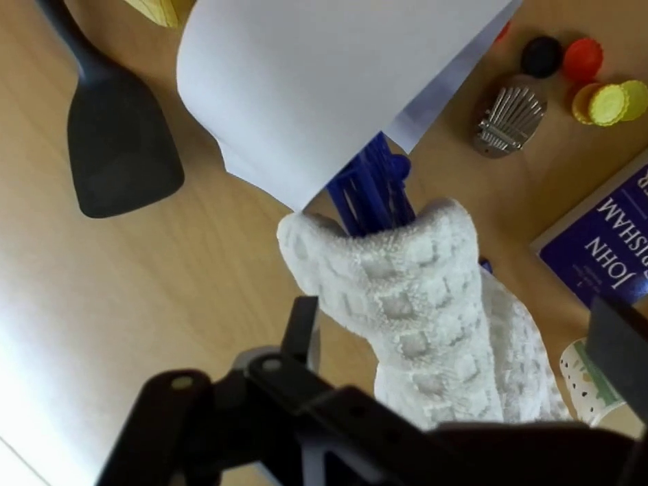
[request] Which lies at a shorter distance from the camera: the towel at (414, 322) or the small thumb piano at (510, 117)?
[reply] Closer: the towel
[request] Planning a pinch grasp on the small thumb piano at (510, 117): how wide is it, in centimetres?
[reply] 4.1 cm, roughly.
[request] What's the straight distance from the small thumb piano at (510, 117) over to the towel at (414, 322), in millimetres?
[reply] It's about 248 mm.
